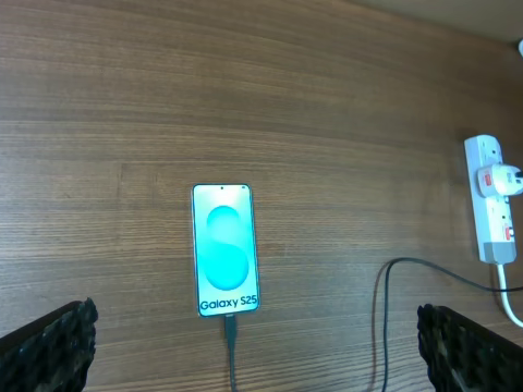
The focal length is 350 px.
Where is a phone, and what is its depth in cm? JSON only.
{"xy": [222, 200], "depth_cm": 40.6}
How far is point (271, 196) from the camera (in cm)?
43.7
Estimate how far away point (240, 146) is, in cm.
43.4
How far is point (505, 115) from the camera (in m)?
0.641
